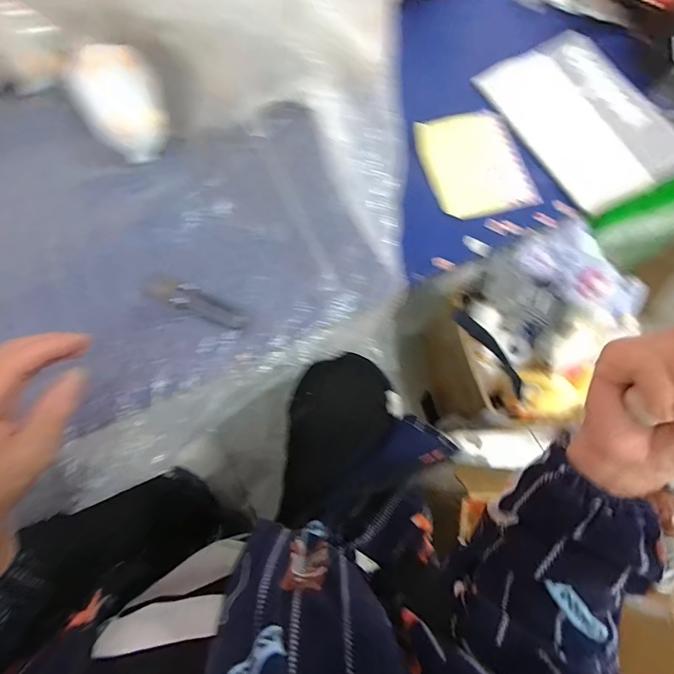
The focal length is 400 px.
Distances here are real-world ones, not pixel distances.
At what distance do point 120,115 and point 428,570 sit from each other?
1.777ft

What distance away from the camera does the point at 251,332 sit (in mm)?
366

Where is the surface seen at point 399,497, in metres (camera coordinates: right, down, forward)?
(0.069, 0.177, 0.446)

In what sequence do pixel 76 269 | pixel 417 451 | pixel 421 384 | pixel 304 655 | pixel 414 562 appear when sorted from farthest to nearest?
1. pixel 421 384
2. pixel 417 451
3. pixel 414 562
4. pixel 76 269
5. pixel 304 655

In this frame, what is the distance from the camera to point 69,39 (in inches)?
14.69

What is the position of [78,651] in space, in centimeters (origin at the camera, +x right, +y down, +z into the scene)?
(-15.3, 18.7, 24.5)

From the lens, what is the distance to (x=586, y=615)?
0.829ft

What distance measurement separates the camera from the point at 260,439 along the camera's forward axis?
26.58 inches

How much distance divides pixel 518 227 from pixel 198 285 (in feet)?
1.07

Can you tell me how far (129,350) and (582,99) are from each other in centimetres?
54.5

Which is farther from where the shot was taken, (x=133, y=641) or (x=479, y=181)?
(x=479, y=181)

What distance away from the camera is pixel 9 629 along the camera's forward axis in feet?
0.95

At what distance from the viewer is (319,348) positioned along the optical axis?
0.37 meters

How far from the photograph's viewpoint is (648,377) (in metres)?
0.20

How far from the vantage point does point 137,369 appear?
0.34m

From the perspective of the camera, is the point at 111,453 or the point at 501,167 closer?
the point at 111,453

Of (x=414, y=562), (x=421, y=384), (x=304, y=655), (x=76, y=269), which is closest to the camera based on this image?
(x=304, y=655)

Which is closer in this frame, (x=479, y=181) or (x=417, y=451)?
(x=479, y=181)

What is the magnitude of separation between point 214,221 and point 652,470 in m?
0.39

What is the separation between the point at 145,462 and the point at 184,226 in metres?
0.22

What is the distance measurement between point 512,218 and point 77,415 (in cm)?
44.8

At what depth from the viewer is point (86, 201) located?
0.39 meters

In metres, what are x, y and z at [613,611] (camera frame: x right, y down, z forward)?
(0.181, 0.180, 0.260)
